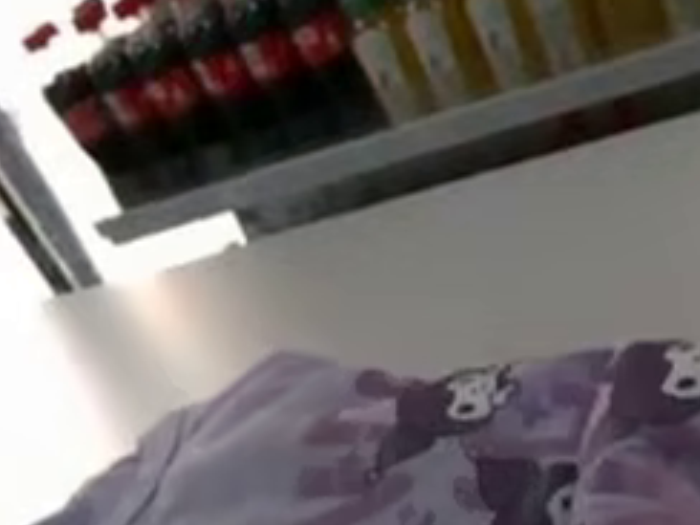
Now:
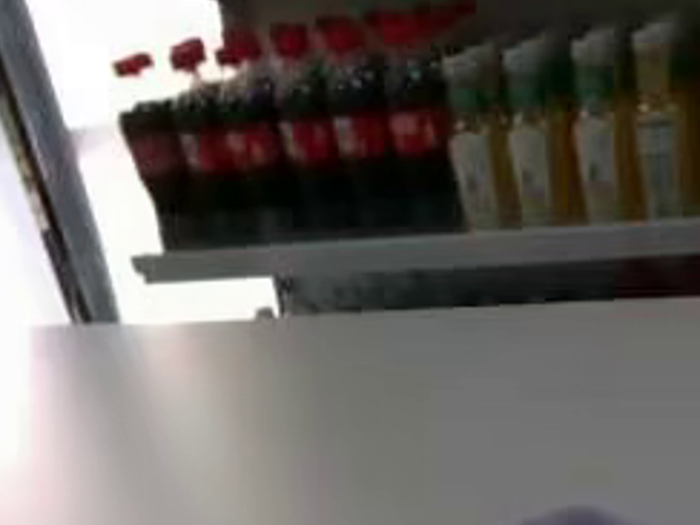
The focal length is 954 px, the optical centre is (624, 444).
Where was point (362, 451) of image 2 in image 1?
[299, 342]
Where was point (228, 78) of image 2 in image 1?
[132, 30]
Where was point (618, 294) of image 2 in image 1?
[553, 153]
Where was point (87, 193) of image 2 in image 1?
[39, 170]
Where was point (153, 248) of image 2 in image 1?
[111, 210]
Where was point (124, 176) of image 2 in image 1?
[65, 147]
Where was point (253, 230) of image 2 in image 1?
[196, 173]
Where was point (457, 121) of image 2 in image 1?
[355, 21]
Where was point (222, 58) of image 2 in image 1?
[120, 11]
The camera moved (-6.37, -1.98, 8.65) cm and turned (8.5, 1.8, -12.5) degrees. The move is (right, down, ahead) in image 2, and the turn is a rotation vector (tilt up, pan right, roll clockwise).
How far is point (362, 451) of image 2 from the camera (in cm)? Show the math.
Same point in image 1: (299, 342)
Lens distortion: small
Without the rotation = (299, 342) rotated by (-8.5, -1.8, 12.5) degrees = (283, 411)
Parallax in x = 283 - 362 = -79 px
Pixels from centre = 283 - 624 = -341 px
Depth = (focal length * move right - pixels from centre * move ahead) / parallax = (954 * (-6.37) - (-341) * 8.65) / (-79) = (-6076.98 - (-2949.65)) / (-79) = -3127.33 / (-79) = 39.6 cm
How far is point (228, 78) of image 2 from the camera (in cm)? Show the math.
Same point in image 1: (132, 30)
Lens distortion: small
Without the rotation = (132, 30) rotated by (-8.5, -1.8, 12.5) degrees = (206, 90)
Parallax in x = 206 - 228 = -22 px
Pixels from centre = 206 - 624 = -418 px
Depth = (focal length * move right - pixels from centre * move ahead) / parallax = (954 * (-6.37) - (-418) * 8.65) / (-22) = (-6076.98 - (-3615.7)) / (-22) = -2461.28 / (-22) = 111.9 cm
